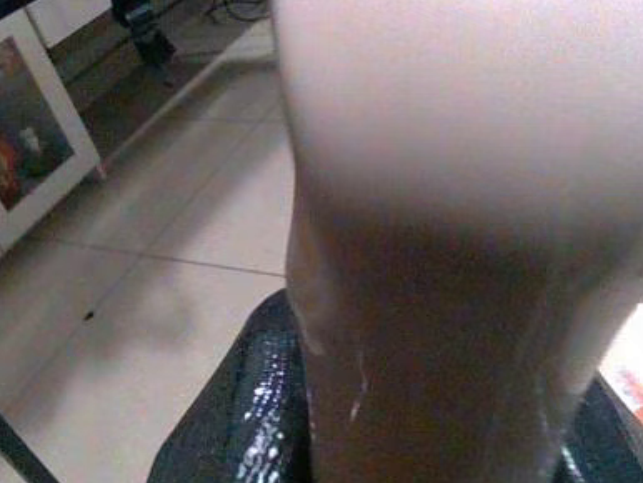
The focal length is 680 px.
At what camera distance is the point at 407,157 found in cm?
5.0

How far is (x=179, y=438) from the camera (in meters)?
0.068

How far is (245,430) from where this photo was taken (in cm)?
6.0

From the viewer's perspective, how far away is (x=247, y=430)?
0.060m

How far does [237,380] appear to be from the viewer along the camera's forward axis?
6.8cm

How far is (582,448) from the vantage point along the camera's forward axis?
0.059m
